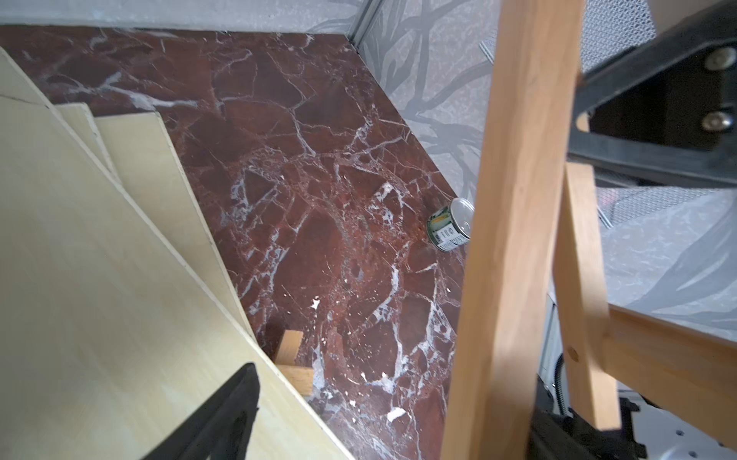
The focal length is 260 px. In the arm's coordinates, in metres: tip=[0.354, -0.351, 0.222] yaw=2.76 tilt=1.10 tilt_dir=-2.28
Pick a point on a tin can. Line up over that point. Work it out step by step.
Tin can: pixel (449, 224)
Going straight down, the gripper lands at: (366, 374)
Gap right in the image: about 0.258 m
Gap up in the image: about 0.223 m
Image right, in the arm's axes = (cos(yaw), sin(yaw)) = (cos(2.76), sin(2.76)) = (-0.928, 0.372)
Image up, in the arm's axes = (-sin(yaw), cos(yaw)) = (-0.372, -0.928)
Move = gap right * image right + gap up * image up = 0.258 * (-0.928, 0.372) + 0.223 * (-0.372, -0.928) = (-0.322, -0.111) m
Target = tip + move = (0.354, -0.351) + (-0.322, -0.111) = (0.032, -0.462) m
Distance to move = sqrt((-0.322)^2 + (-0.111)^2) = 0.341 m
Lined up before moving (within 0.02 m)? 0.341 >= 0.02, so no
